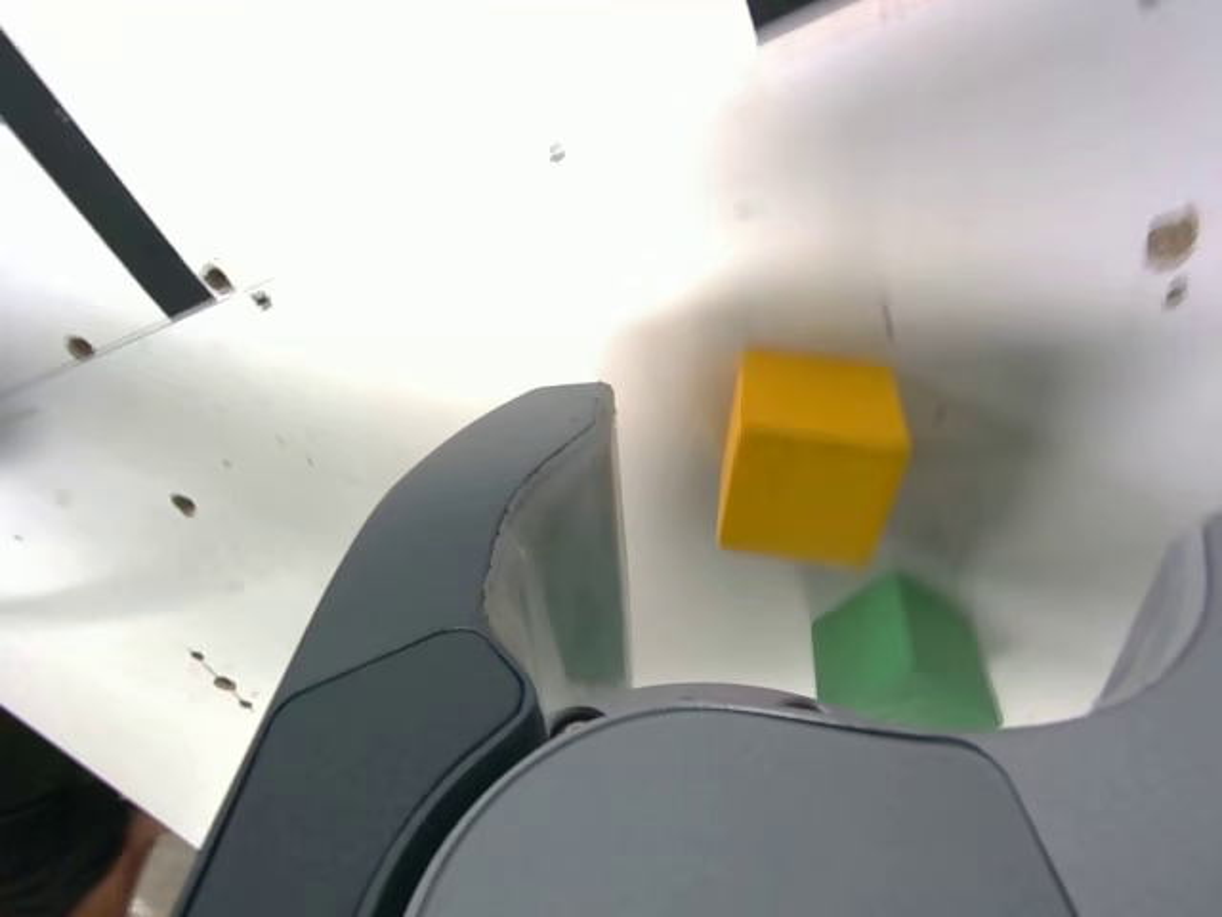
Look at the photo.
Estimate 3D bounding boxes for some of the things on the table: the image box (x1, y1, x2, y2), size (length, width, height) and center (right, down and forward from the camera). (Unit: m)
- yellow cube: [718, 352, 911, 564], [0.042, 0.039, 0.040], [0.051, -0.003, 0.201] m

